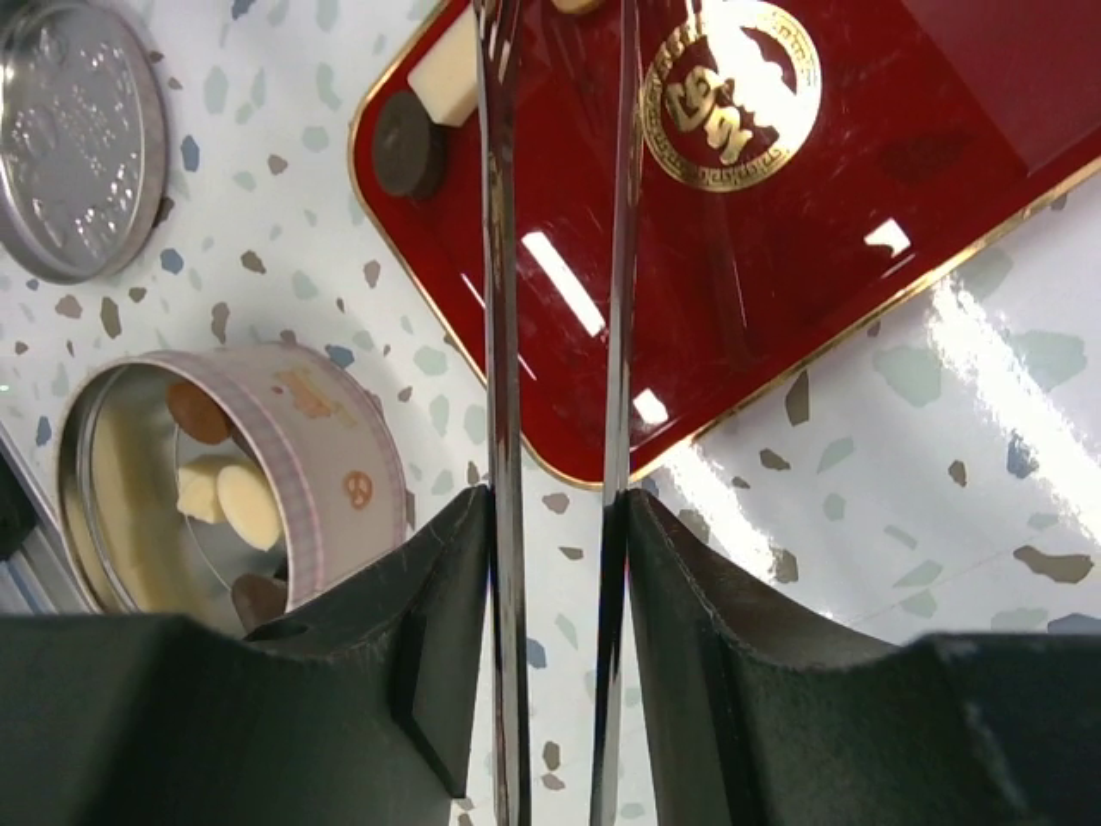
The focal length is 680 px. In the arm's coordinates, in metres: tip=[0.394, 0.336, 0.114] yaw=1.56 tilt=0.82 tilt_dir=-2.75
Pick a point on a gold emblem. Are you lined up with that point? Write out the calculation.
Gold emblem: pixel (731, 90)
Spot straight below the gripper: (656, 445)
Offset right in the picture: about 0.020 m
Offset up in the picture: about 0.112 m
Picture right, in the arm's axes = (cos(yaw), sin(yaw)) = (cos(1.56), sin(1.56)) = (0.011, 1.000)
Picture up, in the arm's axes = (-sin(yaw), cos(yaw)) = (-1.000, 0.011)
Move = offset right * picture right + offset up * picture up = 0.020 * (0.011, 1.000) + 0.112 * (-1.000, 0.011) = (-0.112, 0.021) m
New position = tip + move = (0.394, 0.336) + (-0.112, 0.021) = (0.282, 0.357) m
Length of the move = sqrt((-0.112)^2 + 0.021^2) = 0.114 m
Lined up (within 0.02 m)? 0.114 >= 0.02, so no
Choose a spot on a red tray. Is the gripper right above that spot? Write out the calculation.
Red tray: pixel (931, 121)
Spot straight below the gripper: (656, 445)
Offset right in the picture: about 0.076 m
Offset up in the picture: about 0.097 m
Picture right, in the arm's axes = (cos(yaw), sin(yaw)) = (cos(1.56), sin(1.56)) = (0.011, 1.000)
Picture up, in the arm's axes = (-sin(yaw), cos(yaw)) = (-1.000, 0.011)
Move = offset right * picture right + offset up * picture up = 0.076 * (0.011, 1.000) + 0.097 * (-1.000, 0.011) = (-0.096, 0.077) m
New position = tip + move = (0.394, 0.336) + (-0.096, 0.077) = (0.298, 0.413) m
Length of the move = sqrt((-0.096)^2 + 0.077^2) = 0.123 m
Lined up (within 0.02 m)? 0.123 >= 0.02, so no
